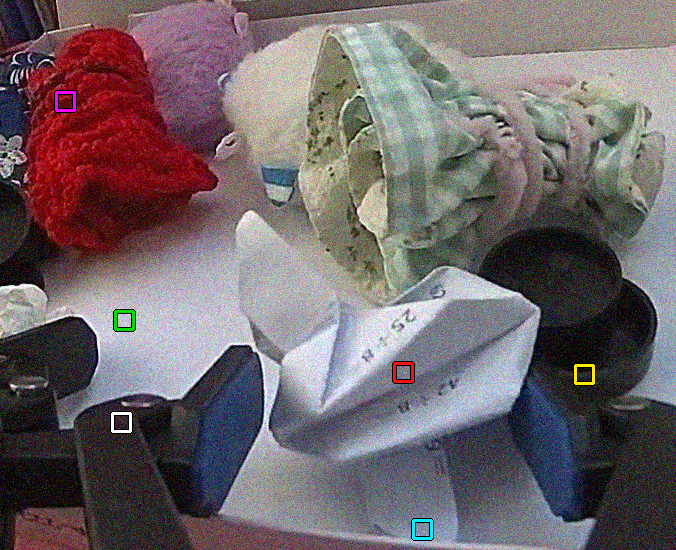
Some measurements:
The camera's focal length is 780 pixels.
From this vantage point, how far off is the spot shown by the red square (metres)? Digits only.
0.135
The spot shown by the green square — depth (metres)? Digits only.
0.224
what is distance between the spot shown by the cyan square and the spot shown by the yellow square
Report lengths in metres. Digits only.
0.052
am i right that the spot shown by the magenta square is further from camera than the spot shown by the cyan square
yes
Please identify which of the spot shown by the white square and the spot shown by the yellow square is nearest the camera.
spot shown by the white square
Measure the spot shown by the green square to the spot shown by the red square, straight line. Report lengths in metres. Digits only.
0.115
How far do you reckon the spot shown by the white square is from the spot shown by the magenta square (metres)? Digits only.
0.174
